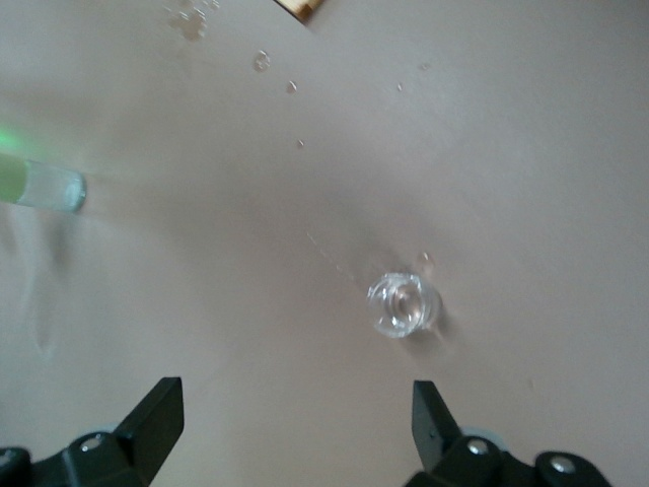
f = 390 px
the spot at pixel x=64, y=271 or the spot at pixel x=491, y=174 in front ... spot at pixel x=491, y=174
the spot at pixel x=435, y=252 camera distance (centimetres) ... 35.1
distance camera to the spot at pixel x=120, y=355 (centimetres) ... 56.0
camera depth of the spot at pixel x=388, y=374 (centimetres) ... 36.2
